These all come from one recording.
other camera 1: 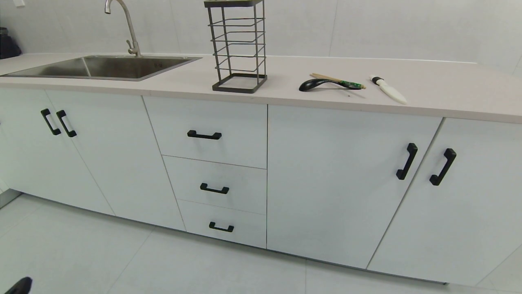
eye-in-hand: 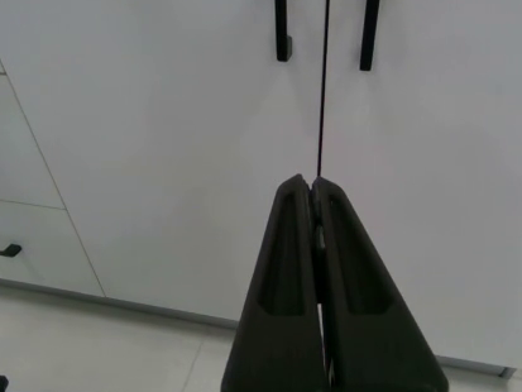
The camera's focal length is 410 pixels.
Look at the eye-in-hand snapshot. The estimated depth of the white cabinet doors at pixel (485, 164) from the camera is 42cm.
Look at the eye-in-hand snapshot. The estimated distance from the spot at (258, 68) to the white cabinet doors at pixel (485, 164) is 26cm.
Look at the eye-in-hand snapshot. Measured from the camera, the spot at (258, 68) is 42cm away.
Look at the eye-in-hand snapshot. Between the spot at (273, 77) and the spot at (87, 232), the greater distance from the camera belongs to the spot at (87, 232).
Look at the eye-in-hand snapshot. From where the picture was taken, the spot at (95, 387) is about 75cm away.
